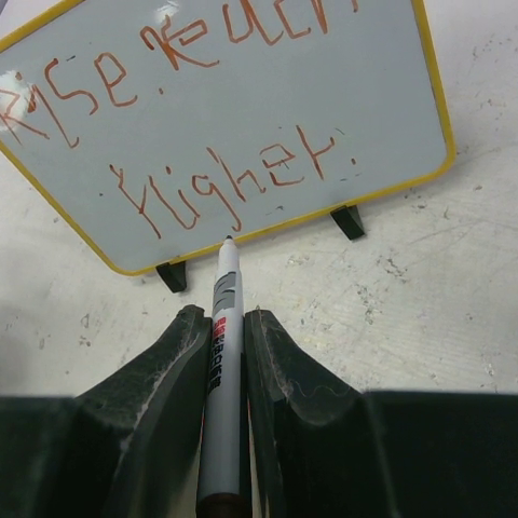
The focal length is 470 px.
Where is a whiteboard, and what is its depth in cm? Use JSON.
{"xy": [200, 121], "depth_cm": 31.9}
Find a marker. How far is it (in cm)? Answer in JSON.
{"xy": [225, 482], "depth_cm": 8.9}
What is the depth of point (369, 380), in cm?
32.5
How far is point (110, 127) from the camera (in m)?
0.328
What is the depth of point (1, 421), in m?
0.031
